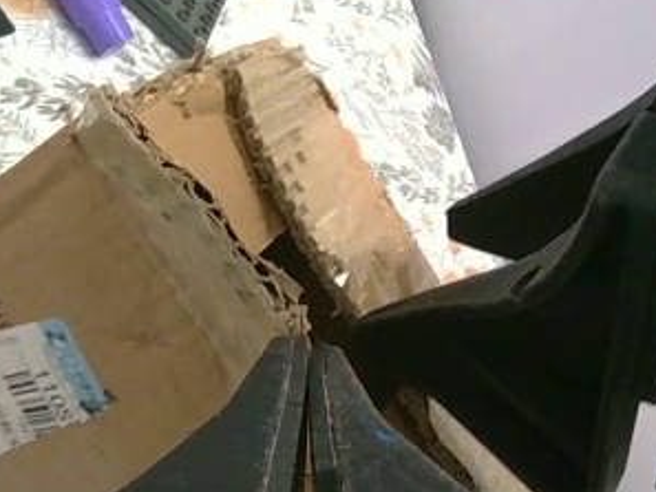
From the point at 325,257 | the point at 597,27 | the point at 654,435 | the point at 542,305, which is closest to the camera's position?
the point at 542,305

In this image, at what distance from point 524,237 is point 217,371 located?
0.117 metres

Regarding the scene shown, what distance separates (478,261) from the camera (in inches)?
31.70

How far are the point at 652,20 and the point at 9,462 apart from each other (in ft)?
2.535

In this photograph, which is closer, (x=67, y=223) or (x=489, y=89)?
(x=67, y=223)

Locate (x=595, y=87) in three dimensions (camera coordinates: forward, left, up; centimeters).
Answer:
(85.9, -26.3, 15.6)

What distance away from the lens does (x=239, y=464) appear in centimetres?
9.1

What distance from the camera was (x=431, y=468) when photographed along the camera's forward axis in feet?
0.298

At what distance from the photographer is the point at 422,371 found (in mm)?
216

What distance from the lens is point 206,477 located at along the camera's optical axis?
0.087m

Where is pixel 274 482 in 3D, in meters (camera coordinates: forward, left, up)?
(0.086, 0.005, -0.024)

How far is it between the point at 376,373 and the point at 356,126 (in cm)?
52.9

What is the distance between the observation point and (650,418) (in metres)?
0.784

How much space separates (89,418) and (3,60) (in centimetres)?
33.3

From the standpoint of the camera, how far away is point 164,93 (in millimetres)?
208

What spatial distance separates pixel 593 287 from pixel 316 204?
0.313ft

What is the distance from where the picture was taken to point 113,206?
0.612 ft

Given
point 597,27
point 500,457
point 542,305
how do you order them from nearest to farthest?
point 542,305 < point 500,457 < point 597,27

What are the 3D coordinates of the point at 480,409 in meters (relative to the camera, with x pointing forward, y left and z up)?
(0.207, -0.036, -0.039)

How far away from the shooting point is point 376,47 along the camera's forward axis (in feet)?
2.739

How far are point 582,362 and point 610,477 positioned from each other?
0.086 feet

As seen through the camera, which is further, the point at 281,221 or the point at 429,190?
the point at 429,190
